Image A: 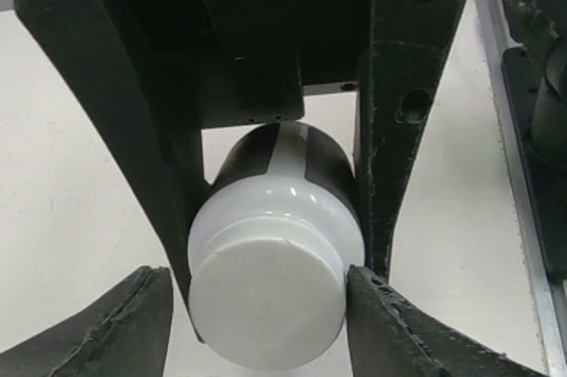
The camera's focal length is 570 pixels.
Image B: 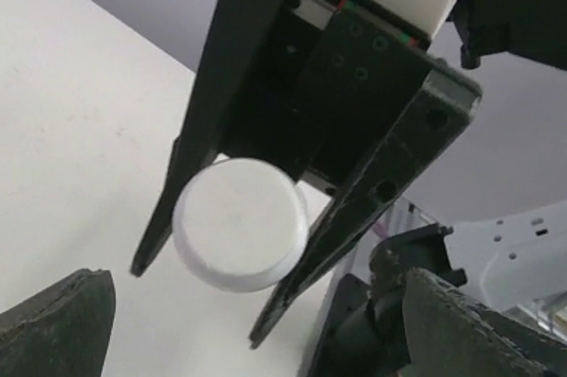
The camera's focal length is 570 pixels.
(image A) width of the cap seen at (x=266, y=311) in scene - 4 centimeters
